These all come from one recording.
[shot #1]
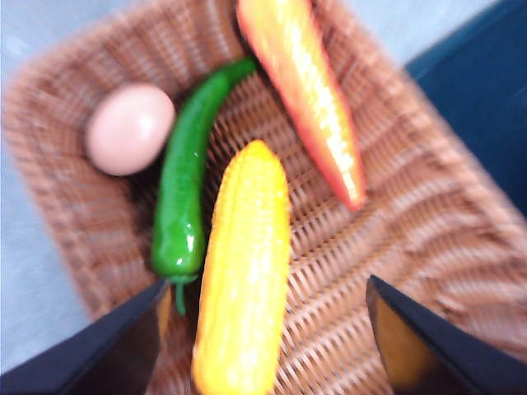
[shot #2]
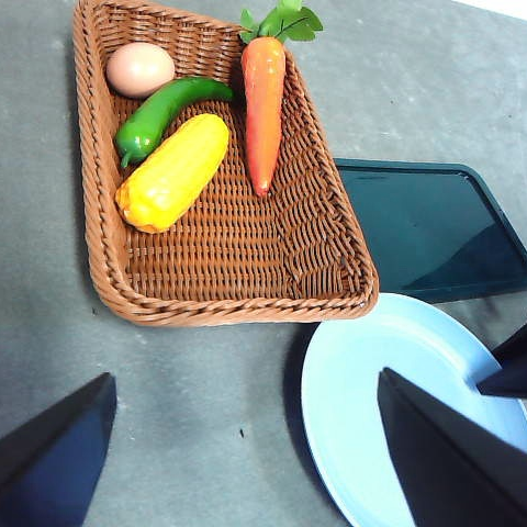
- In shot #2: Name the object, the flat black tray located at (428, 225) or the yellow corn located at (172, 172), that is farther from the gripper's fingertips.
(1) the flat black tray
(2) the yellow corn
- 1
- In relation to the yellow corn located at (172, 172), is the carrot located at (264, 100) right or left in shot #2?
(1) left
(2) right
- 2
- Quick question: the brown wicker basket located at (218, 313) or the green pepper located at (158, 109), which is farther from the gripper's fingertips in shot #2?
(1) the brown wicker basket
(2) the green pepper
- 2
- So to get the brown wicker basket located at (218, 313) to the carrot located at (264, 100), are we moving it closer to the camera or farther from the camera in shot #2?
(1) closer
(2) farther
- 2
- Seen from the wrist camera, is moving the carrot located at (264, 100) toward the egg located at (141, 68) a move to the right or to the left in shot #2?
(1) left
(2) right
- 1
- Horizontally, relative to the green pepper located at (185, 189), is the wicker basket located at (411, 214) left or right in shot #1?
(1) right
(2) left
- 1
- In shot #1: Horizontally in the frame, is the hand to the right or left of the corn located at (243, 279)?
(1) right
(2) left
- 1
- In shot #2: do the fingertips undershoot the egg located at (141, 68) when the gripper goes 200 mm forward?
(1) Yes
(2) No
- 1
